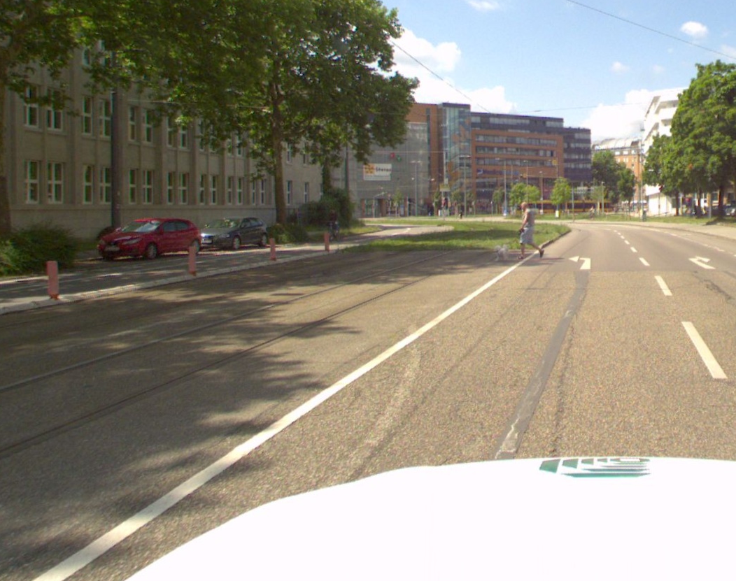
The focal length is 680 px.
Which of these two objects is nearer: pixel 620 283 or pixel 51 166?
pixel 620 283

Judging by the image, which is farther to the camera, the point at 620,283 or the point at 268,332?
the point at 620,283

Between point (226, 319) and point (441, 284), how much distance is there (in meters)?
4.44

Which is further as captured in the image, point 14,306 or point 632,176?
point 632,176

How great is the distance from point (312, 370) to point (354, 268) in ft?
37.7

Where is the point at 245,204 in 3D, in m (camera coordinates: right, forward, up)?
(-8.10, 54.01, 6.31)

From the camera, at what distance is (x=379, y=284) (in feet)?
48.3

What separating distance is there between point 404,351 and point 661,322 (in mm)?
3366

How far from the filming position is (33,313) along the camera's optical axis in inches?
520

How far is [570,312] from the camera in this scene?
9.67 metres

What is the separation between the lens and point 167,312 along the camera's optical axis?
12.4m

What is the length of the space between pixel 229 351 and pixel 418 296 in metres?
4.38

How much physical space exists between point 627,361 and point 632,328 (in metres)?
1.78

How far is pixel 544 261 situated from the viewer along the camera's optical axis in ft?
60.0

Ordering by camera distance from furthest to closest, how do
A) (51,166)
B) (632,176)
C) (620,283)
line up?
(632,176), (51,166), (620,283)

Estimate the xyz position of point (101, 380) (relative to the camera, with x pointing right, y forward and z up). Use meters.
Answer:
(-2.31, 7.67, -0.78)

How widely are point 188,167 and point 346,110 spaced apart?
11691 mm

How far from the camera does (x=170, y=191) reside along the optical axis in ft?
154

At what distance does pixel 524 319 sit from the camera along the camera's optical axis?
30.6ft

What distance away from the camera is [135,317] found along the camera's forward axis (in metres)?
12.2

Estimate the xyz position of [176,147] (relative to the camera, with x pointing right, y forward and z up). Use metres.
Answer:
(-10.97, 46.94, 8.93)

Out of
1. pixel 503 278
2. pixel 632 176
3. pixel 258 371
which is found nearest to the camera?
pixel 258 371

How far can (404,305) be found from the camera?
11.5 metres
